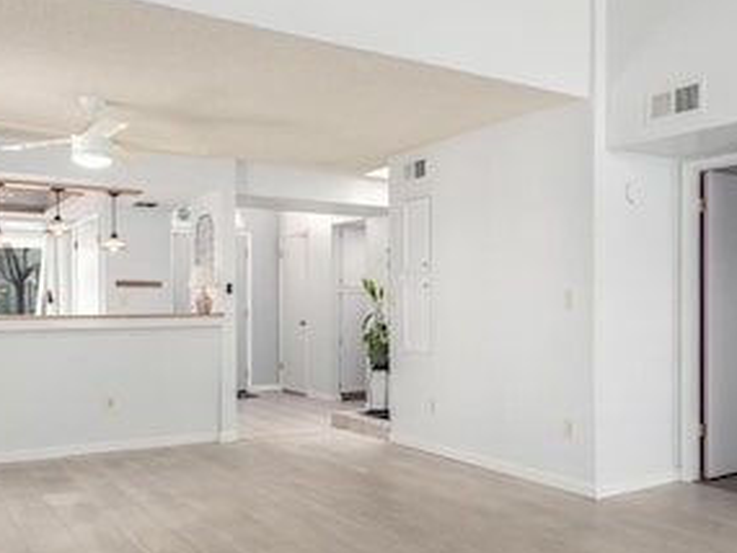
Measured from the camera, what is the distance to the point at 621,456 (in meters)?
4.95

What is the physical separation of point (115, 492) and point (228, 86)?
8.75ft

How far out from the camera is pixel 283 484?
5477 mm

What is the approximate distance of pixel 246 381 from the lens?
11.2m

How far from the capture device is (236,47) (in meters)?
4.28

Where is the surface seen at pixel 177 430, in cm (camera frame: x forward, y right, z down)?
(719, -158, 132)

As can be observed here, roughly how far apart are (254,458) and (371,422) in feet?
4.35

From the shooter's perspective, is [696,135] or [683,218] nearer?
[696,135]

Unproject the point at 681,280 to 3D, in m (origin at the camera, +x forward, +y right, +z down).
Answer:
(5.22, 2.14, 0.02)

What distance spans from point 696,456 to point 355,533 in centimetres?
247

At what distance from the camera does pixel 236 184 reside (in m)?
7.70

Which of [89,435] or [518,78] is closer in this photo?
[518,78]

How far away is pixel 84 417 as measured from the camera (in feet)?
22.5

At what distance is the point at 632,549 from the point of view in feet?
12.4

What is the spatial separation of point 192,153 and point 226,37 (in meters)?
3.29

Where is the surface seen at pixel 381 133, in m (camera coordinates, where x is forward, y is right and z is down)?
(6.24, 0.13, -1.10)

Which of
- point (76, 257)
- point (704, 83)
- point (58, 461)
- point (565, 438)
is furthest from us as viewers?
point (76, 257)

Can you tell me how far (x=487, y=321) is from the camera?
587 centimetres

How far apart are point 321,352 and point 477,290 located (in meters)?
4.63

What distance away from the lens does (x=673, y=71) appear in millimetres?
4481

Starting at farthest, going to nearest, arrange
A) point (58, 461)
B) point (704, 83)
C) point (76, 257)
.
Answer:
point (76, 257) → point (58, 461) → point (704, 83)

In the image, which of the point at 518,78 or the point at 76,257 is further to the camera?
the point at 76,257

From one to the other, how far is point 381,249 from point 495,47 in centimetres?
498
